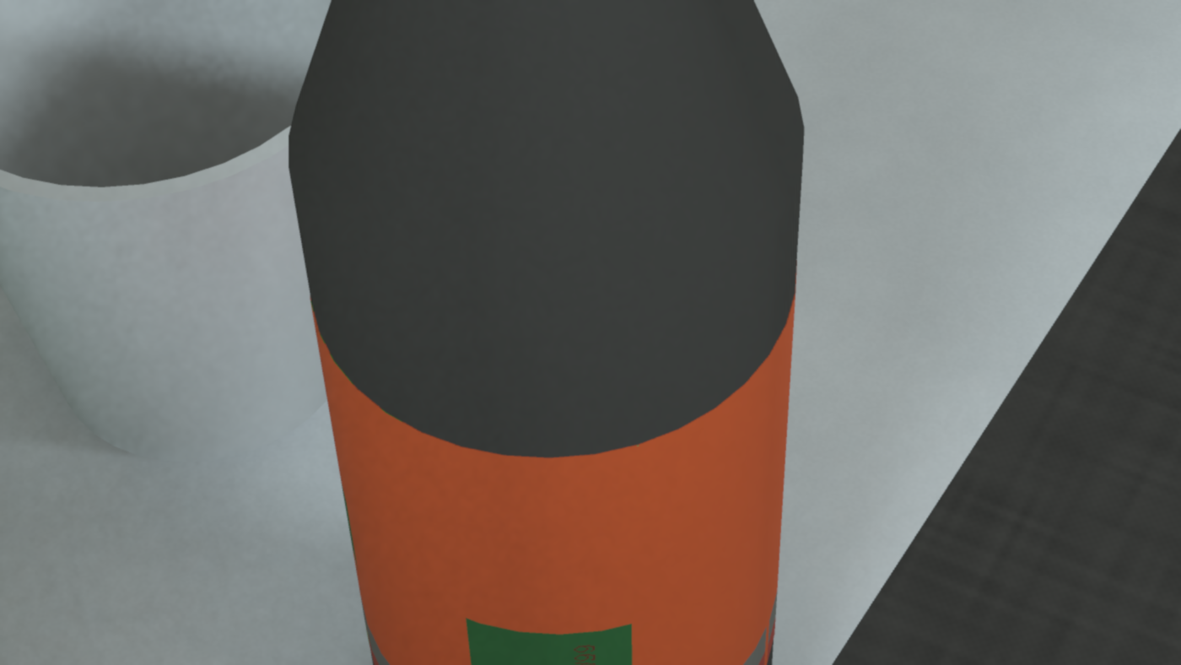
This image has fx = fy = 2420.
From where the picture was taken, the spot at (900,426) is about 43 cm away.
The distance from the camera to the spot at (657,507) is 29 cm.
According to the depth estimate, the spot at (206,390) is 41 cm from the camera.
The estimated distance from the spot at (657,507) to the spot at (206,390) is 14 cm.
